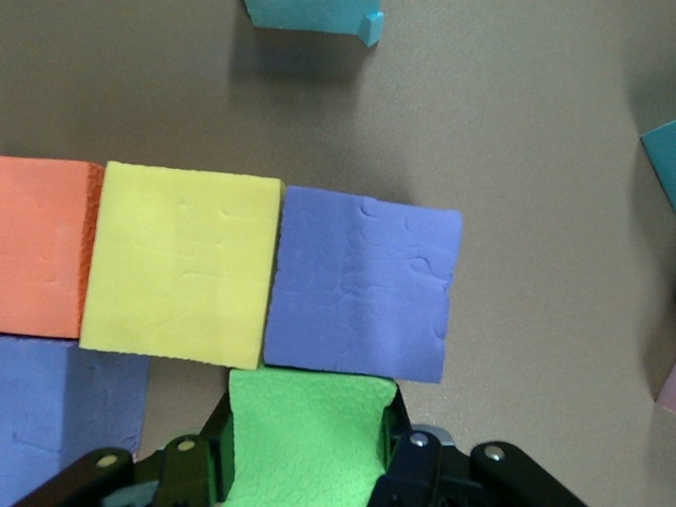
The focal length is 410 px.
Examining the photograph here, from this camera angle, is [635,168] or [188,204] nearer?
[188,204]

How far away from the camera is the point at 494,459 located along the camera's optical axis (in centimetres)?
10.3

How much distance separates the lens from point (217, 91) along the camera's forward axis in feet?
0.638

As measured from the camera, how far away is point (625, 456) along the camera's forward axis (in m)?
0.190

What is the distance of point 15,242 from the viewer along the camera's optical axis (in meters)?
0.132

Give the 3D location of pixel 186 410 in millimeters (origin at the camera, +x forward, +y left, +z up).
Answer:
(192, 73, -73)

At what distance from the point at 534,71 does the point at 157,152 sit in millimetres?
185

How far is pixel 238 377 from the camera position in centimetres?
13.3

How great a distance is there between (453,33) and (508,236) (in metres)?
0.101

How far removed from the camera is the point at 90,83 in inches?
7.67

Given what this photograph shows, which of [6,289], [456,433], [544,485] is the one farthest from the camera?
[456,433]

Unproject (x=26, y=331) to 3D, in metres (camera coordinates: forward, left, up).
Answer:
(0.132, 0.102, -0.025)

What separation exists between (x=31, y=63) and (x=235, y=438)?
200 mm

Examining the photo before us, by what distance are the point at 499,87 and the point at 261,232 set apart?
0.140m

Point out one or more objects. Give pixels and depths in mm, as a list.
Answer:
- orange block [43,247]: 132 mm
- purple block [359,286]: 133 mm
- green block [305,439]: 130 mm
- yellow block [180,259]: 132 mm

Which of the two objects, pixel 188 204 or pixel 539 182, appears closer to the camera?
pixel 188 204

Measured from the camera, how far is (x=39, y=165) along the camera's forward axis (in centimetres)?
13.3

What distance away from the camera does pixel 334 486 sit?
13.0 cm
